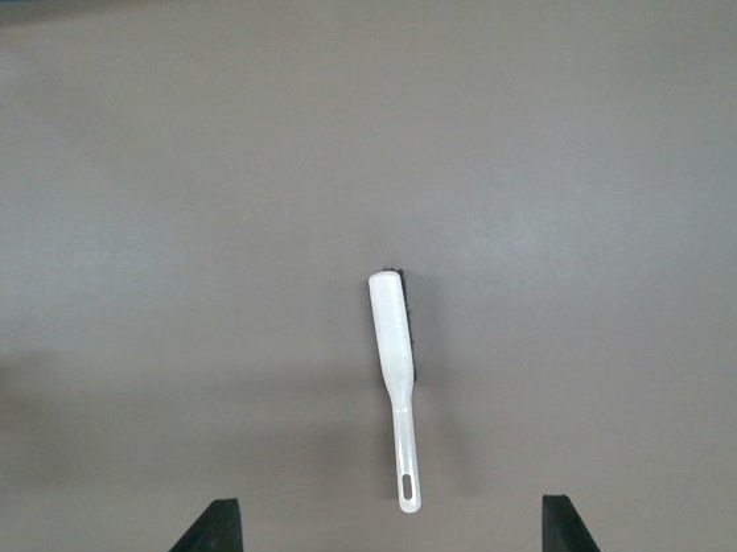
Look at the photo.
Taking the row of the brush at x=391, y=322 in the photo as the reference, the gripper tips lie below it.
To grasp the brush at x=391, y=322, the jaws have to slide left.
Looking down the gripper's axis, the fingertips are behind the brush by 44 centimetres.
